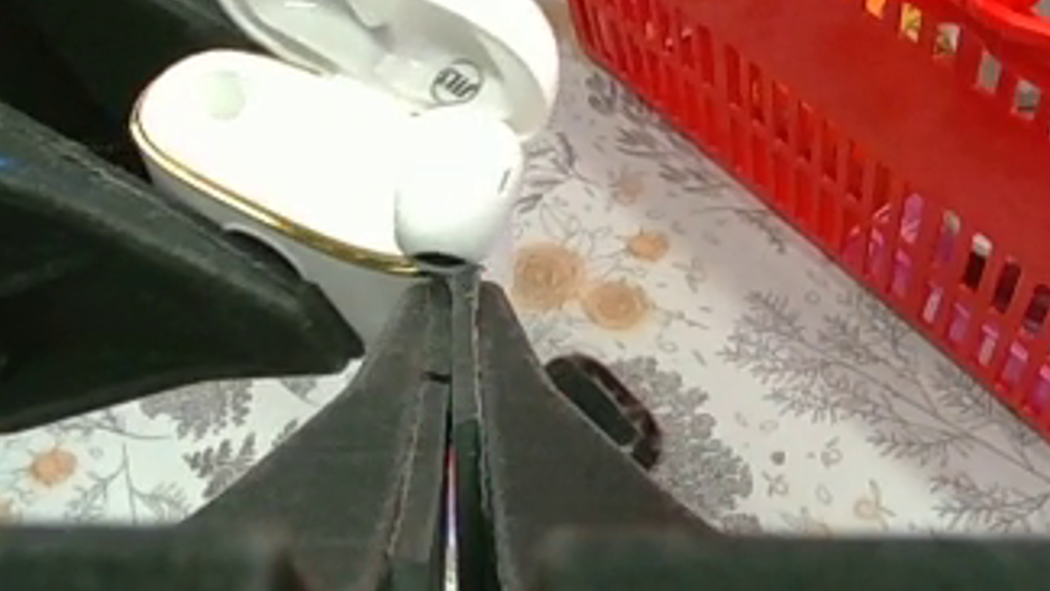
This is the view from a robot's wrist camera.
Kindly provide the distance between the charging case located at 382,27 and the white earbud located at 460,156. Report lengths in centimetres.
2.5 centimetres
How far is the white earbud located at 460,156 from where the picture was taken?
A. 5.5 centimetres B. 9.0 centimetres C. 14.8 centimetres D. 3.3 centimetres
C. 14.8 centimetres
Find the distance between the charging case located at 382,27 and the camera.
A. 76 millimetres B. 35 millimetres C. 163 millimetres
C. 163 millimetres
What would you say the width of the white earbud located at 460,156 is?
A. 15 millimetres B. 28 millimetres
A. 15 millimetres
